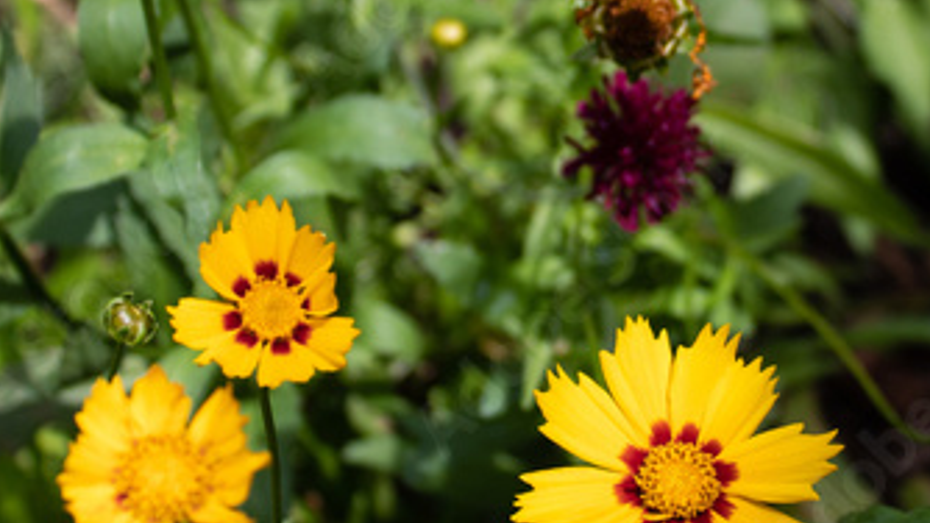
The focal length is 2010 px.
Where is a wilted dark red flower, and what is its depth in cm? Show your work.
Location: (639, 148)
Opposite edges: (636, 82), (639, 226)
Size in the image = √((639 - 636)² + (226 - 82)²) = 144 px
Real size ≈ 2.2 cm
Distance from the camera = focal length × real size / size in the image = 2010 × 2.2 / 144 = 30.7 cm
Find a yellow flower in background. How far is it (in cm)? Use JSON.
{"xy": [675, 479], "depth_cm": 26.8}
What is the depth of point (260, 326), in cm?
27.2
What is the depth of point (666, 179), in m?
0.302
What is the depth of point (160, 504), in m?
0.270
